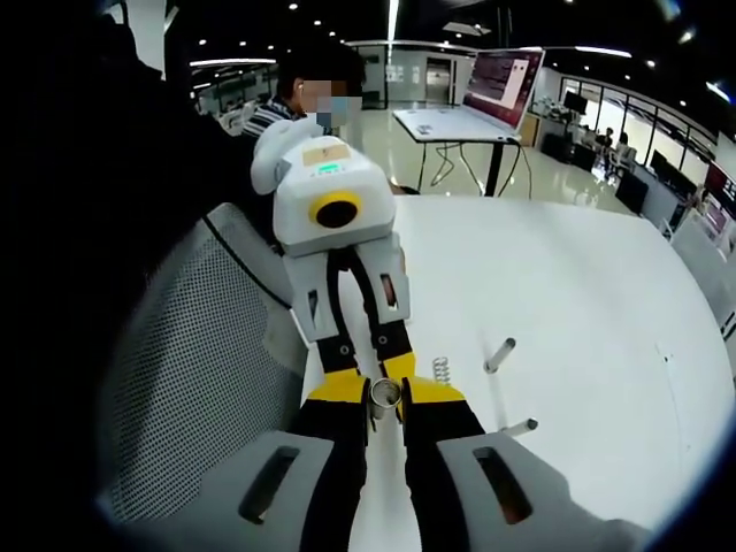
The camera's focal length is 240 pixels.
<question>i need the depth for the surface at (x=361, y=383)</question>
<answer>roughly 0.103 m</answer>
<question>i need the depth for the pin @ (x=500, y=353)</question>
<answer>roughly 0.207 m</answer>
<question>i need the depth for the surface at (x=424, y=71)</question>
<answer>roughly 3.656 m</answer>
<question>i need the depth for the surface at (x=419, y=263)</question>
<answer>roughly 0.366 m</answer>
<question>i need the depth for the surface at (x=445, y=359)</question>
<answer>roughly 0.251 m</answer>
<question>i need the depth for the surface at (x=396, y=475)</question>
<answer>roughly 0.163 m</answer>
